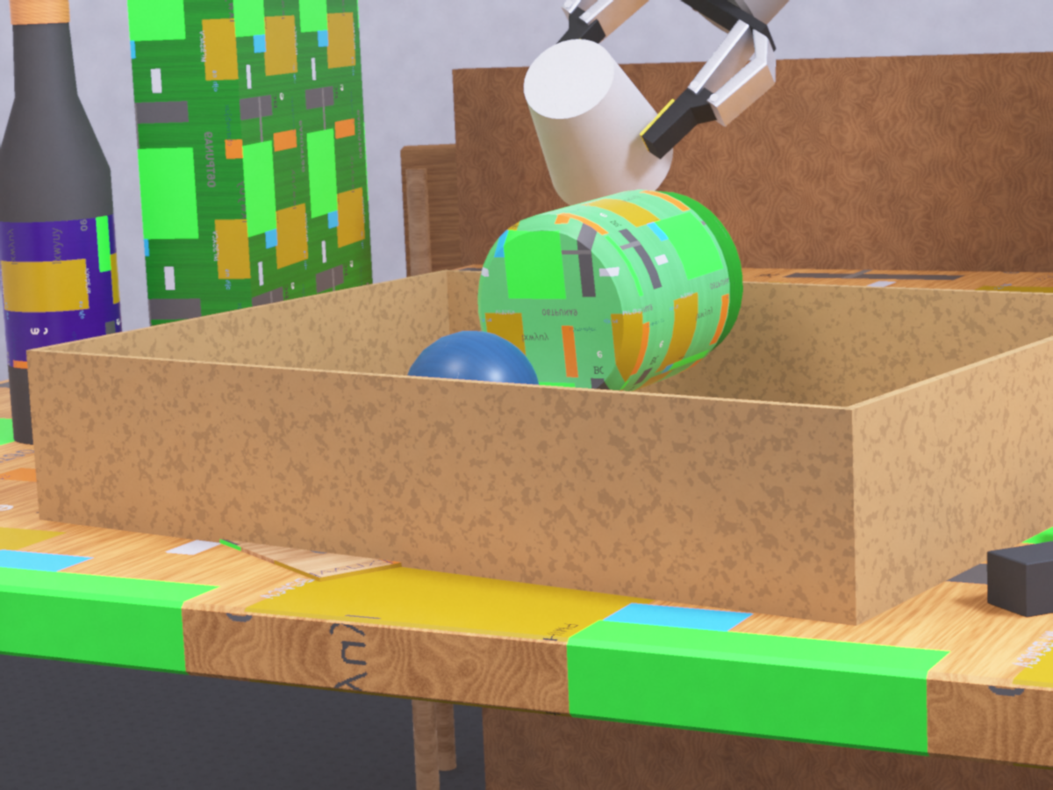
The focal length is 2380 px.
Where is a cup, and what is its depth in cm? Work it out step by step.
Position in the image: (590, 124)
Edge pixels: (539, 138), (649, 103)
Size in pixels = sqrt((649 - 539)^2 + (138 - 103)^2) = 115 px
Physical size: about 6.4 cm
Depth = focal length * physical size / size in pixels = 2380 * 6.4 / 115 = 132.5 cm
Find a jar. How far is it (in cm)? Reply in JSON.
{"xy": [613, 290], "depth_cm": 102.0}
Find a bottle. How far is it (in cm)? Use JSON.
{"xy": [52, 206], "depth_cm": 120.4}
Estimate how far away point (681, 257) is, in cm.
105.3
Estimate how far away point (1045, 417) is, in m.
0.935
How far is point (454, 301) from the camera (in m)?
1.266
